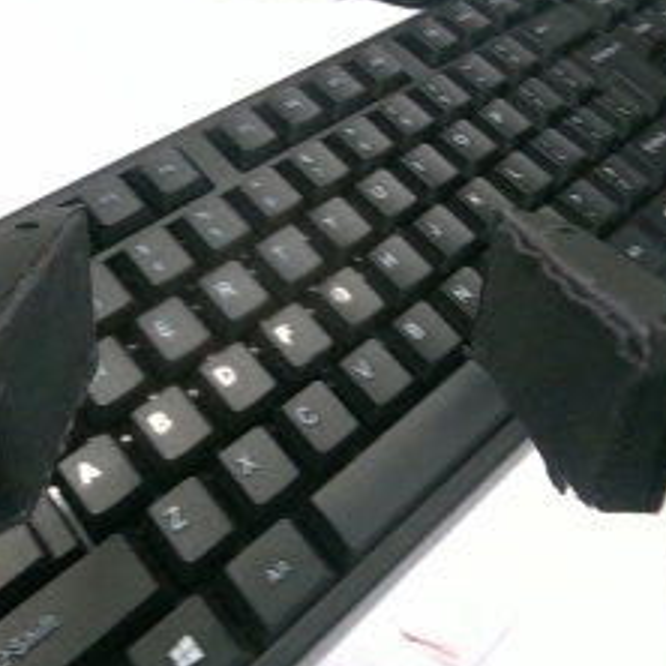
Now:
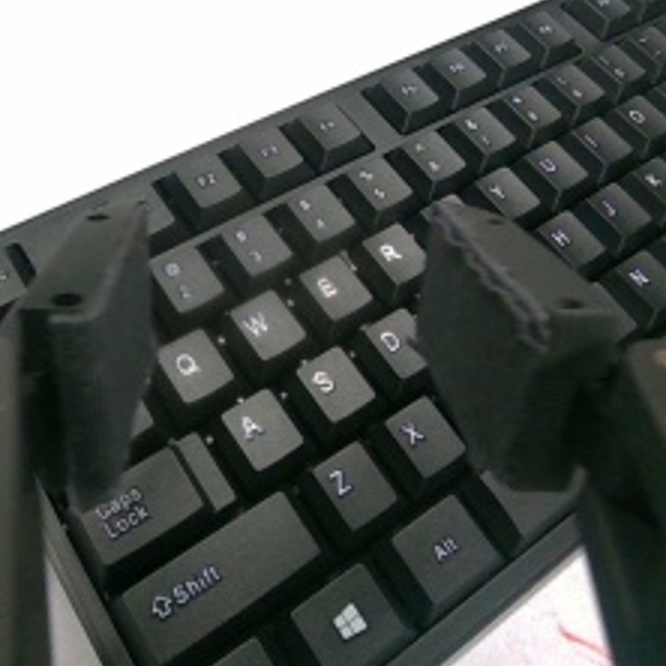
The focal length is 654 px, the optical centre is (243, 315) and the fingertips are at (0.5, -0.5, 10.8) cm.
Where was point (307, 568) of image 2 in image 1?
[143, 605]
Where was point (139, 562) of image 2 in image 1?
out of view
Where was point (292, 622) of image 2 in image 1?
[129, 660]
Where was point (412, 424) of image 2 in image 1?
[247, 454]
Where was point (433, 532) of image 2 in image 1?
[266, 557]
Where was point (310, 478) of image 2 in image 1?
[146, 517]
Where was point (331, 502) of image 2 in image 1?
[166, 539]
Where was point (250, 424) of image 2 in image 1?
[88, 469]
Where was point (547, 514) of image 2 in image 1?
[375, 528]
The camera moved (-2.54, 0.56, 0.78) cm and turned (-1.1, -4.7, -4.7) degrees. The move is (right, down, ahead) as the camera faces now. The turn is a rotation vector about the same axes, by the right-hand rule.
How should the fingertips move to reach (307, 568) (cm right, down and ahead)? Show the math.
Match in image 1: (143, 605)
Lens distortion: small
With the camera's turn undone = (143, 605) rotated by (1.1, 4.7, 4.7) degrees = (175, 580)
Shift in x = 175 - 307 = -132 px
Pixels from centre = 175 - 243 = -68 px
Depth = (focal length * move right - pixels from centre * move ahead) / shift = (654 * (-2.54) - (-68) * 0.78) / (-132) = (-1661.16 - (-53.04)) / (-132) = -1608.12 / (-132) = 12.2 cm
Right of the camera = (x - centre x) * depth / focal length = (307 - 243) * 12.2 / 654 = 1.2 cm
Down from the camera = (y - centre y) * depth / focal length = (568 - 315) * 12.2 / 654 = 4.7 cm
Offset = (right, down, depth) - fingertips = (1.2, 4.7, 12.2) - (0.5, -0.5, 10.8) = (0.7, 5.2, 1.4) cm
Between the fingers? no
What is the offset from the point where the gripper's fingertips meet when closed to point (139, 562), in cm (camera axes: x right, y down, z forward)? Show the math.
Match in image 1: out of view, so can't triangulate
Estimated depth: about 12.2 cm
Right of the camera = (x - centre x) * depth / focal length = (139 - 243) * 12.2 / 654 = -1.9 cm
Down from the camera = (y - centre y) * depth / focal length = (562 - 315) * 12.2 / 654 = 4.6 cm
Offset = (right, down, depth) - fingertips = (-1.9, 4.6, 12.2) - (0.5, -0.5, 10.8) = (-2.4, 5.1, 1.4) cm
Between the fingers? no
